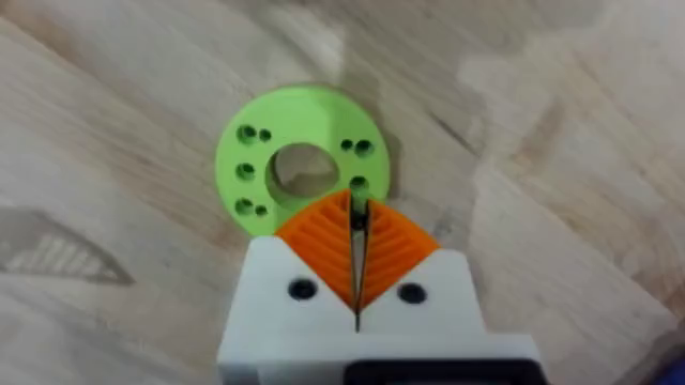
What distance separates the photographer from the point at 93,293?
0.806 feet

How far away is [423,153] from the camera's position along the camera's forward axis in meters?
0.218

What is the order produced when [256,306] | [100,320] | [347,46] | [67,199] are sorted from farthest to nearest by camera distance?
1. [100,320]
2. [67,199]
3. [347,46]
4. [256,306]

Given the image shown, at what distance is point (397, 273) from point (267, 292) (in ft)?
0.157

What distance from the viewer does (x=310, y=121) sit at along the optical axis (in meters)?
0.205

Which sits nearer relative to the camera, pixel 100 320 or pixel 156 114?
pixel 156 114

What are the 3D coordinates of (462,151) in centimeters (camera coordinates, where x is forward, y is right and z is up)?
(21.8, 6.4, 2.0)

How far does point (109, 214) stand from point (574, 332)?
0.301 meters

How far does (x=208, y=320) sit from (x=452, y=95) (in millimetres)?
203

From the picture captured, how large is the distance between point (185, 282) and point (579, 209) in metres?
0.242

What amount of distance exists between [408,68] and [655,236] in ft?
0.600

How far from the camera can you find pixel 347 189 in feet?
0.622

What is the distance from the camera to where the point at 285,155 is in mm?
214

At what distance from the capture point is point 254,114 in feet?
0.667

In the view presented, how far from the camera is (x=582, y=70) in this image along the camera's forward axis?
204mm

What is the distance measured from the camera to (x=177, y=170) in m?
0.220

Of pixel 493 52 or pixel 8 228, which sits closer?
pixel 493 52

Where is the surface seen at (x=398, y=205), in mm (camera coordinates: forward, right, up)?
(228, 30, -11)

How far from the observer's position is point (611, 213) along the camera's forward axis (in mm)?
231

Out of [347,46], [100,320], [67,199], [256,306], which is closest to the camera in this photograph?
[256,306]

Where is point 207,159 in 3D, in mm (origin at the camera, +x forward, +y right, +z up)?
(218, -78, 15)

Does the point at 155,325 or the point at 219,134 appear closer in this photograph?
the point at 219,134

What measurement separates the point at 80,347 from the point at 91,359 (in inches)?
0.47
